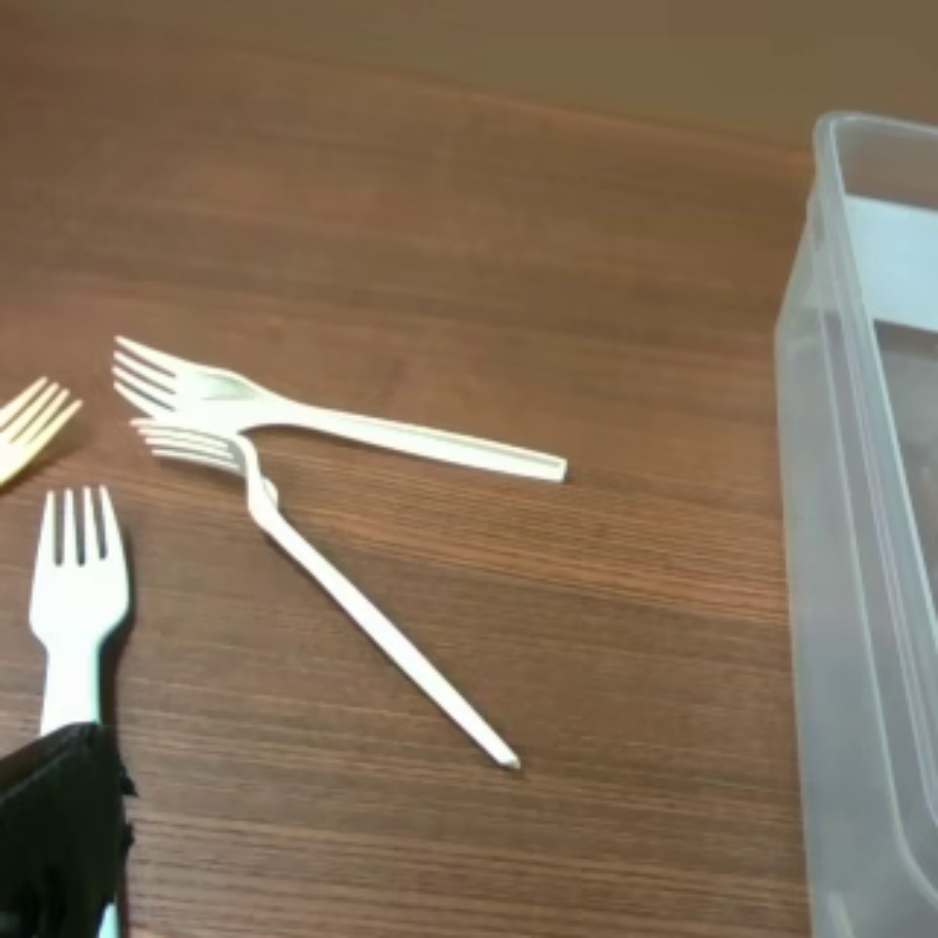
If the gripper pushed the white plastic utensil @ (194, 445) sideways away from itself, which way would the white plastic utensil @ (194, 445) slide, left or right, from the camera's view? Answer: left
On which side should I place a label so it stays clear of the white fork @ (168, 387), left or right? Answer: right
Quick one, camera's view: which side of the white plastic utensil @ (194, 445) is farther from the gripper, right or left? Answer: left
